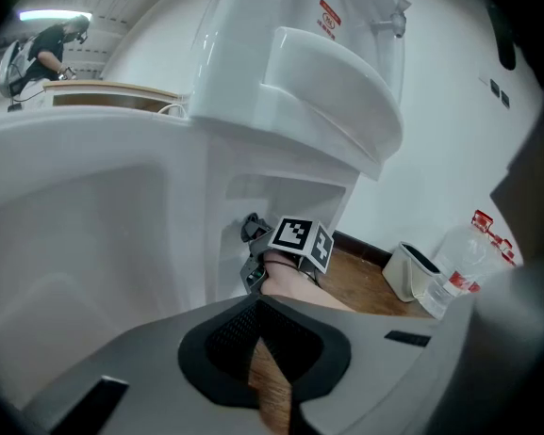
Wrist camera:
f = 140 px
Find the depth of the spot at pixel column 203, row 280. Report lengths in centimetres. 12.0 centimetres
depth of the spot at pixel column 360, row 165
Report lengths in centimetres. 14.5 centimetres
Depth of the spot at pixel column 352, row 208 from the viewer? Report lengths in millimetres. 674 millimetres
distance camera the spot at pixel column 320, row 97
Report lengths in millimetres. 66 millimetres
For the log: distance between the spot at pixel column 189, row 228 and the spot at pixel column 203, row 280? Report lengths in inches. 2.6 inches
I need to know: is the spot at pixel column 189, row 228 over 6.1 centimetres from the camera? yes
